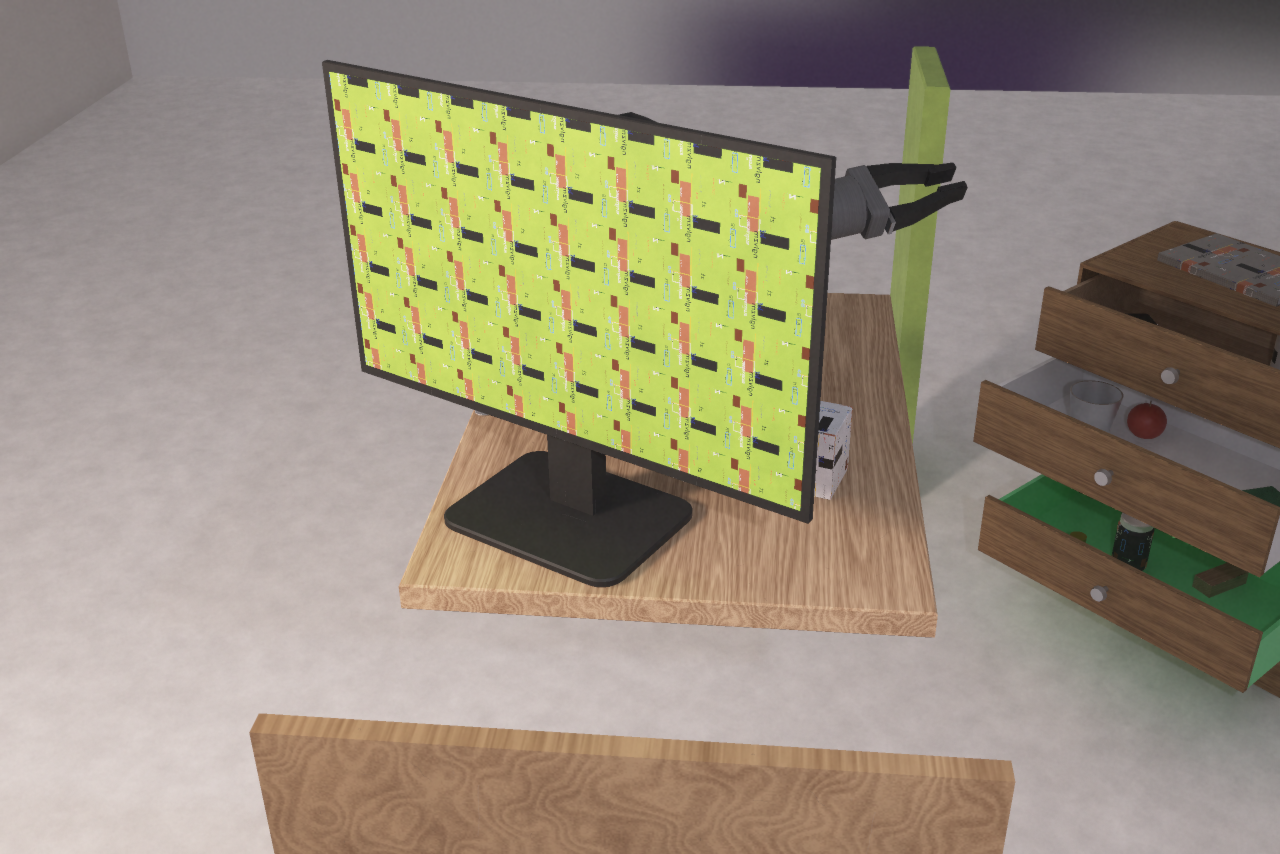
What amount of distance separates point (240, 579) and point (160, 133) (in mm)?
3126

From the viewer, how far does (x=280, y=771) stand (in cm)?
96.7

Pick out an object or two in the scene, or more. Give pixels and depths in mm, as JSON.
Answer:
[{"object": "monitor", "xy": [589, 303], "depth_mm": 1239}]

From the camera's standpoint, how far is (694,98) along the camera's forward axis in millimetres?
5583

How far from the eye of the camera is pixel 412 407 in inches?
130.24

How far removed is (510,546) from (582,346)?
0.218 metres

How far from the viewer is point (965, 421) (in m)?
3.220

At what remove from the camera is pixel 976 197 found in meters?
4.539

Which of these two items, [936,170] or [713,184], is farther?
[936,170]

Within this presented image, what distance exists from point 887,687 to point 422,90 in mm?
1534

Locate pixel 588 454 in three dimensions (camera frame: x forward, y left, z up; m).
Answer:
(1.340, 0.052, -0.028)

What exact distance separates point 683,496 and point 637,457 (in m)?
0.148

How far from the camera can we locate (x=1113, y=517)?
2608mm

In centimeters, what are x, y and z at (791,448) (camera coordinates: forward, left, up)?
(117.8, -13.3, -1.9)

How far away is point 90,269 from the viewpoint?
13.382 feet

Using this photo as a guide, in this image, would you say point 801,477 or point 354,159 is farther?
point 354,159

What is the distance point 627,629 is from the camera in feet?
8.353
